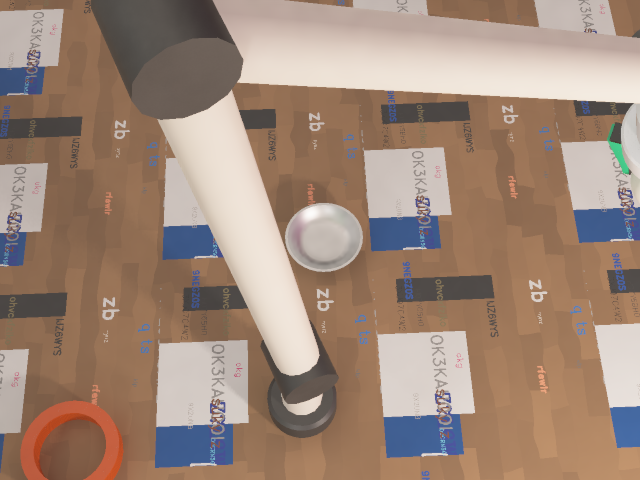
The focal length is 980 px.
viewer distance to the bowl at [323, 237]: 1.16 m.
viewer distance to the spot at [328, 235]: 1.16 m.
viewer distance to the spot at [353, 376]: 1.08 m.
